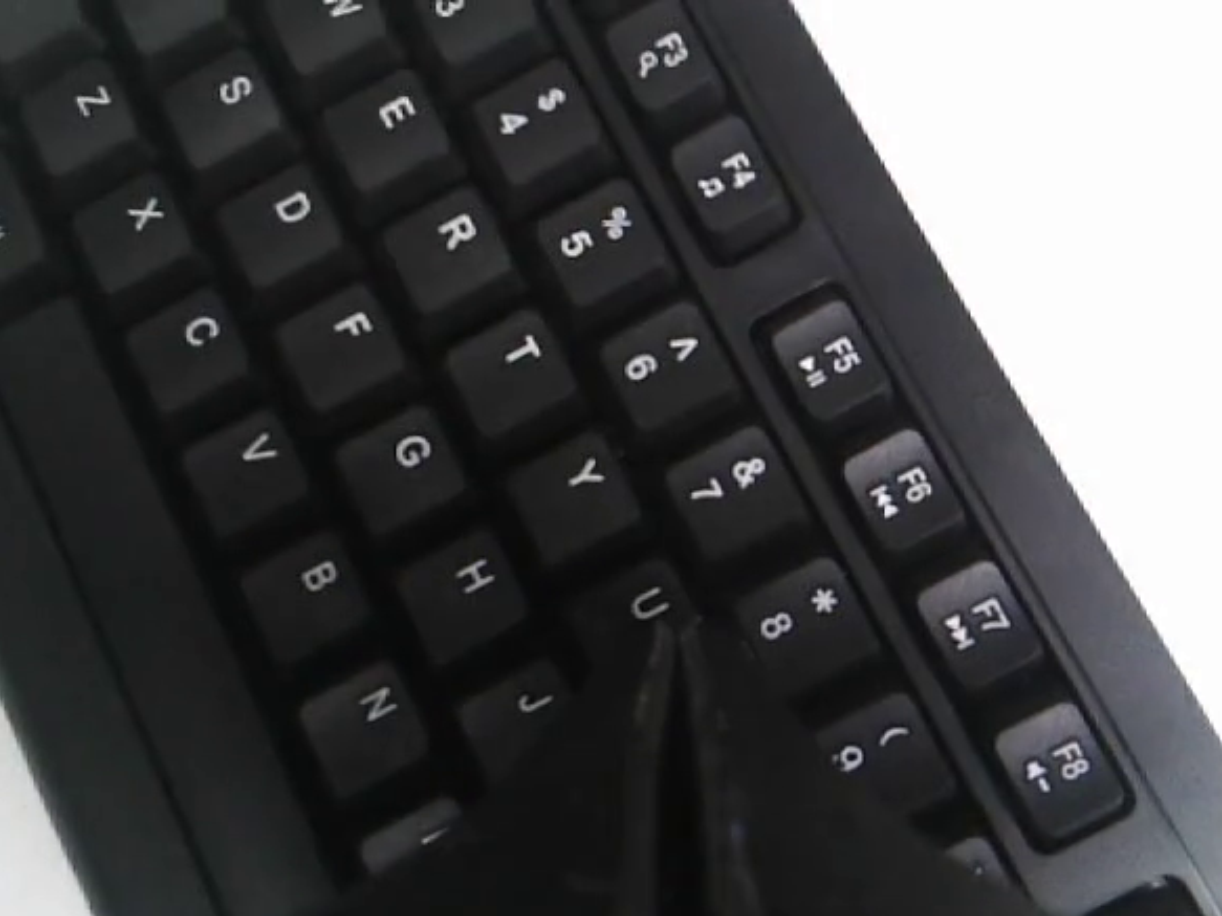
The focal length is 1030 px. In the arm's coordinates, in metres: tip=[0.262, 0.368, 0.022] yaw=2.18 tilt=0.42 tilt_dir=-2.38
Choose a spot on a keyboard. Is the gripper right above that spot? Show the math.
Keyboard: at (451, 344)
Spot straight below the gripper: (679, 731)
Offset right in the image ≈ -0.032 m
Offset up in the image ≈ 0.050 m
Image right, in the arm's axes = (cos(yaw), sin(yaw)) = (cos(2.18), sin(2.18)) = (-0.572, 0.820)
Image up, in the arm's axes = (-sin(yaw), cos(yaw)) = (-0.820, -0.572)
Move = offset right × image right + offset up × image up = -0.032 × (-0.572, 0.820) + 0.050 × (-0.820, -0.572) = (-0.023, -0.055) m
Target = tip + move = (0.262, 0.368) + (-0.023, -0.055) = (0.239, 0.313) m
Distance to move = √((-0.023)² + (-0.055)²) = 0.060 m
Lined up (within 0.02 m)? 0.060 ≥ 0.02, so no
